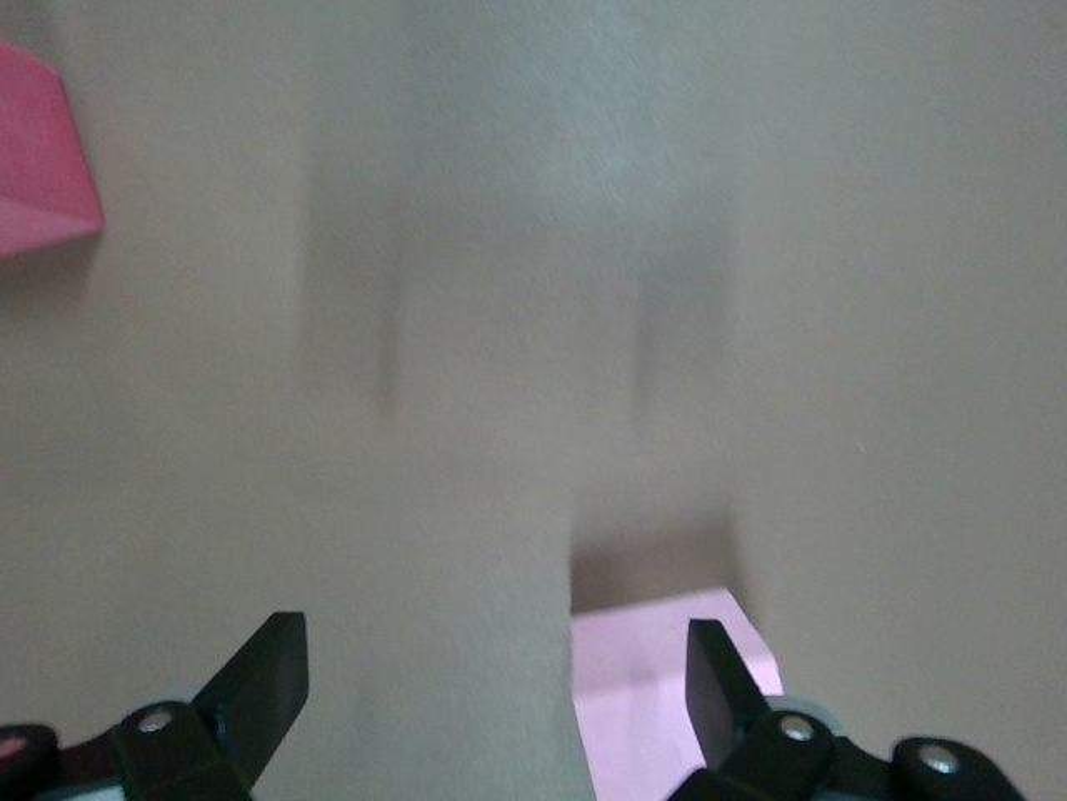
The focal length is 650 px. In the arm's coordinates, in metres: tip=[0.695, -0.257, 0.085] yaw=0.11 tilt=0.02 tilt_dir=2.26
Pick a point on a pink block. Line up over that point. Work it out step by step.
Pink block: pixel (50, 204)
Where the gripper would land: (515, 549)
Gap right in the image ~ -0.156 m
Gap up in the image ~ 0.131 m
Image right, in the arm's axes = (cos(yaw), sin(yaw)) = (cos(0.11), sin(0.11)) = (0.994, 0.110)
Image up, in the arm's axes = (-sin(yaw), cos(yaw)) = (-0.110, 0.994)
Move = gap right * image right + gap up * image up = -0.156 * (0.994, 0.110) + 0.131 * (-0.110, 0.994) = (-0.169, 0.113) m
New position = tip + move = (0.695, -0.257) + (-0.169, 0.113) = (0.526, -0.144) m
Distance to move = sqrt((-0.169)**2 + 0.113**2) = 0.203 m
Lined up already (within 0.02 m)? 0.203 >= 0.02, so no
